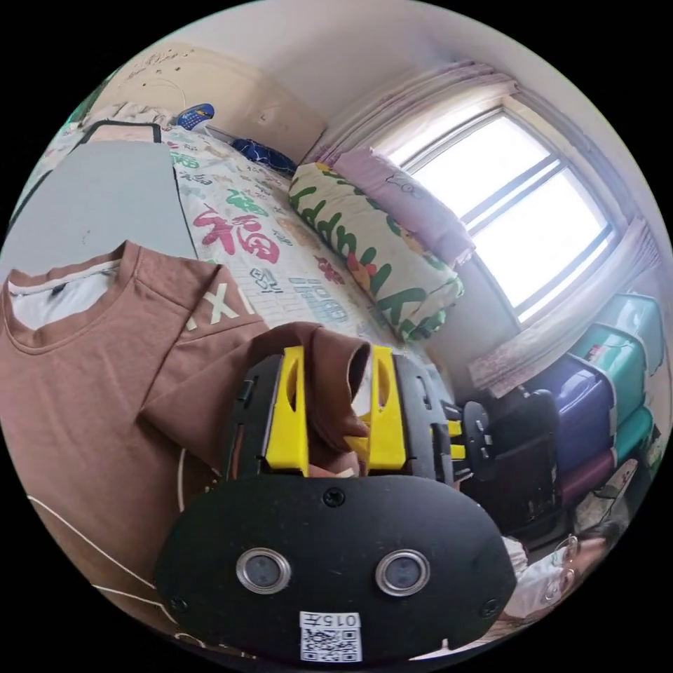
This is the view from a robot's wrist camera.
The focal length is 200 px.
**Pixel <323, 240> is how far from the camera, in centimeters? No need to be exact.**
105 centimeters

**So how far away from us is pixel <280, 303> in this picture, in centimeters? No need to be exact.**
47 centimeters

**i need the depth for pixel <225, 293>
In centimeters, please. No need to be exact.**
31 centimeters

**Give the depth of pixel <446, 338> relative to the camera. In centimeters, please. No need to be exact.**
157 centimeters

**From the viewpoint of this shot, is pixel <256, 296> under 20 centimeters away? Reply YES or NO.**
NO

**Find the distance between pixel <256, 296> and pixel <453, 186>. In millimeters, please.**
2095 millimeters

